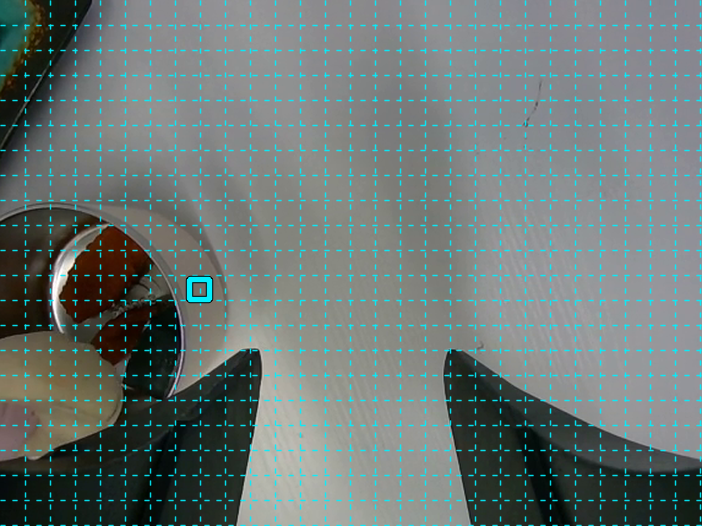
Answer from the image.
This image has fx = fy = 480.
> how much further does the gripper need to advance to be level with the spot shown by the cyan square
About 7.6 cm.
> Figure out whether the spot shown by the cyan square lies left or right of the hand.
Easy: left.
